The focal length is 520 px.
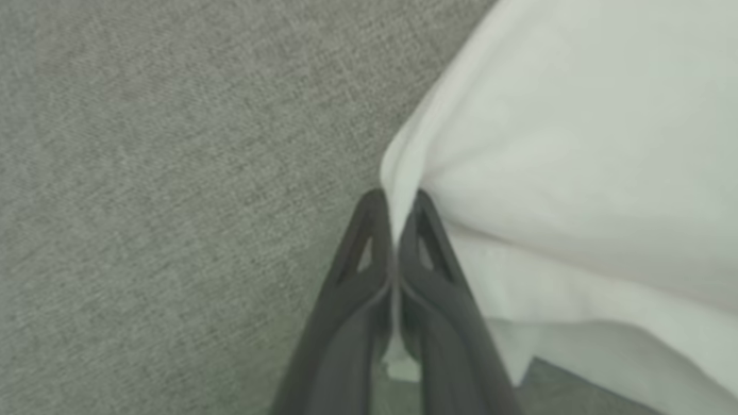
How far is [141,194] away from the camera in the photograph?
0.122 metres

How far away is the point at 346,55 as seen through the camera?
0.109 meters

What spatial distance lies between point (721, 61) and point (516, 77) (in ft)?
0.122

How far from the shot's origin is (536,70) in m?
0.100

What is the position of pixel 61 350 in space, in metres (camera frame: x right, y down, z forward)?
(-0.075, 0.035, 0.128)

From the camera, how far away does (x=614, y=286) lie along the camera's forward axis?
96mm

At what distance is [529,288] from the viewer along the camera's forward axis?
0.100 m

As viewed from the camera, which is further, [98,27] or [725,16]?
[98,27]

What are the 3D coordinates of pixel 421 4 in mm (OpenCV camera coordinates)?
(11, -42, 105)

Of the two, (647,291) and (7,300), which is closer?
(647,291)

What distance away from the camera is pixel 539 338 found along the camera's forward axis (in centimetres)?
10.2

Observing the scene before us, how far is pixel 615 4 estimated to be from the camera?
0.098m

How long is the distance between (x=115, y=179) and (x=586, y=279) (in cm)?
10.6

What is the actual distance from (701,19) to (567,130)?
3.2 cm

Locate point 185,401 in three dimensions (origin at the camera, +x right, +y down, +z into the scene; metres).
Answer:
(-0.041, 0.044, 0.120)

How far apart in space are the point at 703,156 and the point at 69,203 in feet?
0.454

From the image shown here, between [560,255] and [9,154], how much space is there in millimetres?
135

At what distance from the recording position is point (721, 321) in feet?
0.303

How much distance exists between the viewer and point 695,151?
3.65 inches

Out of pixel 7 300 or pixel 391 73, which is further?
pixel 7 300

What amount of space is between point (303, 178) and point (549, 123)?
0.169ft
